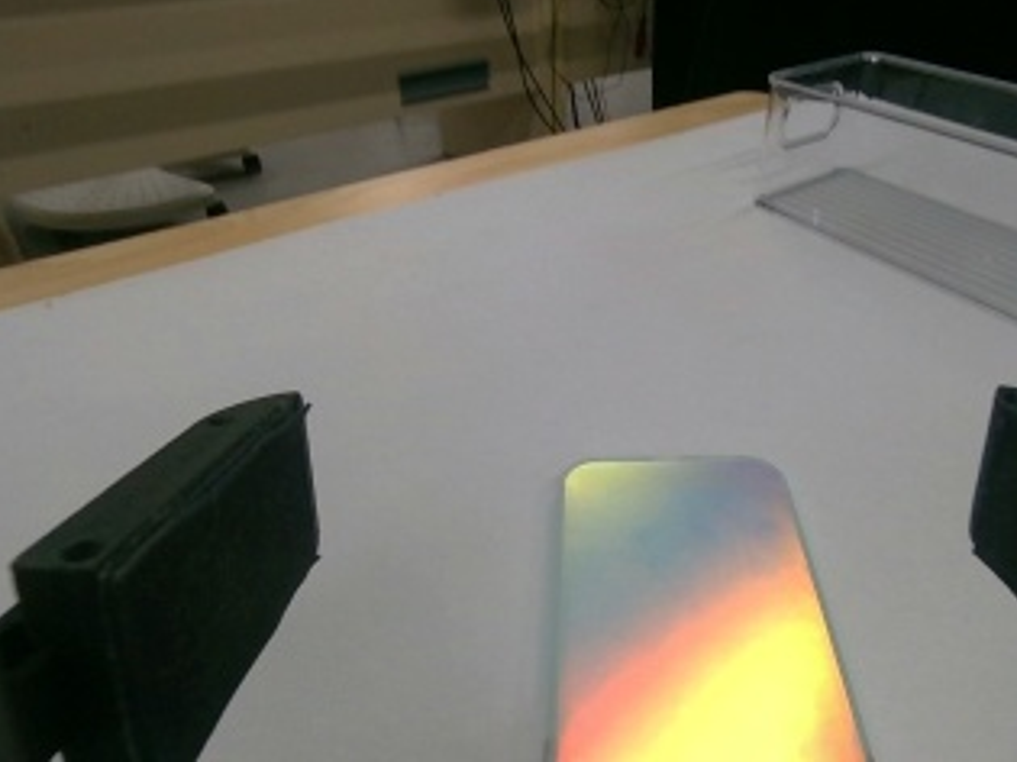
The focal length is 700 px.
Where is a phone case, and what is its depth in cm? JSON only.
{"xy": [702, 618], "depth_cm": 19.6}
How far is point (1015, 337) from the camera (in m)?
0.309
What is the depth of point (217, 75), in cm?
122.8
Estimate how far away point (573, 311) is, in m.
0.324
